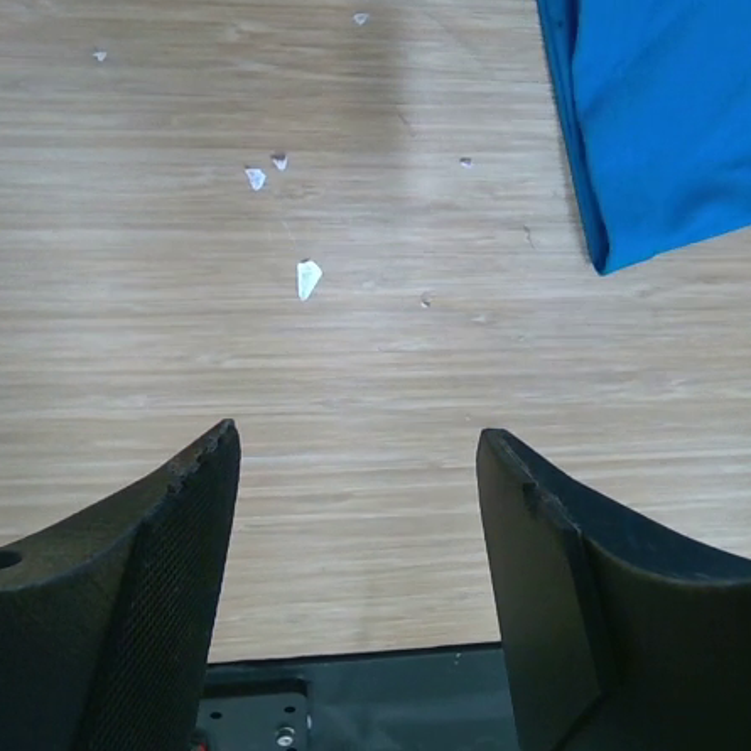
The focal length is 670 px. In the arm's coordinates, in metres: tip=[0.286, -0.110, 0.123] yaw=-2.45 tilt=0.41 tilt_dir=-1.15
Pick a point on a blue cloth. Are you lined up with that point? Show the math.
Blue cloth: pixel (734, 81)
Spot straight below the gripper: (330, 264)
Error right in the picture ≈ 0.142 m
Error up in the picture ≈ 0.064 m
Picture right, in the arm's axes = (cos(yaw), sin(yaw)) = (cos(-2.45), sin(-2.45)) = (-0.770, -0.638)
Picture up, in the arm's axes = (-sin(yaw), cos(yaw)) = (0.638, -0.770)
Move = error right * picture right + error up * picture up = 0.142 * (-0.770, -0.638) + 0.064 * (0.638, -0.770) = (-0.069, -0.140) m
New position = tip + move = (0.286, -0.110) + (-0.069, -0.140) = (0.217, -0.250) m
Distance to move = sqrt((-0.069)^2 + (-0.140)^2) = 0.156 m
Lined up (within 0.02 m)? 0.156 >= 0.02, so no
